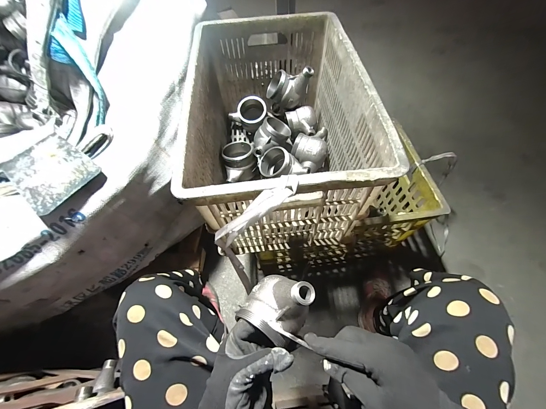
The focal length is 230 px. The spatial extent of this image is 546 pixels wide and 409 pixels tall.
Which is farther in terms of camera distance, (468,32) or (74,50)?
(468,32)

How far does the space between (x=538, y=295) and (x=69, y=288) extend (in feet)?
4.527

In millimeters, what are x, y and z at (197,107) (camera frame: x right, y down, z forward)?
(-137, -177, 422)

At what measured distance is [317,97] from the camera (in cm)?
69.0

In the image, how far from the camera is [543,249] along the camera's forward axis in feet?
2.896

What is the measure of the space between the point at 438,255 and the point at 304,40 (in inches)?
32.83

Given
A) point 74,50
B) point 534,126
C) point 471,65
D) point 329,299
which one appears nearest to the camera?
point 74,50

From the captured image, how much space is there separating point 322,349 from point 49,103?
0.735 m

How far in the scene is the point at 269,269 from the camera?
0.816 metres

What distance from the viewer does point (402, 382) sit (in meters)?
0.206

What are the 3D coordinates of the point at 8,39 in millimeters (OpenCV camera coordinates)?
(-781, -488, 685)

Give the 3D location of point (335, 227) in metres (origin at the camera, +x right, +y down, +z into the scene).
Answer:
(0.131, 0.049, 0.486)

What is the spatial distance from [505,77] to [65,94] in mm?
1991

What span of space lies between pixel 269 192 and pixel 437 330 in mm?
326

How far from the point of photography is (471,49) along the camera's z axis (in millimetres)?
1495

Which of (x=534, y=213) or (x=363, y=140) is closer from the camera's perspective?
(x=363, y=140)

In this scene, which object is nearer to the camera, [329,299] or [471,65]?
[329,299]

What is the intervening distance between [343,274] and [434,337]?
0.481 metres

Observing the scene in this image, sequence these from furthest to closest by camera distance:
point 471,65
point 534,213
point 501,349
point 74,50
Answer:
1. point 471,65
2. point 534,213
3. point 74,50
4. point 501,349

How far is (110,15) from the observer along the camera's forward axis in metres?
0.485

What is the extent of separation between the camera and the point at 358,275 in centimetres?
81.3

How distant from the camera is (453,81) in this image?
134.4 centimetres

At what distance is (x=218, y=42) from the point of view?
55.6 centimetres
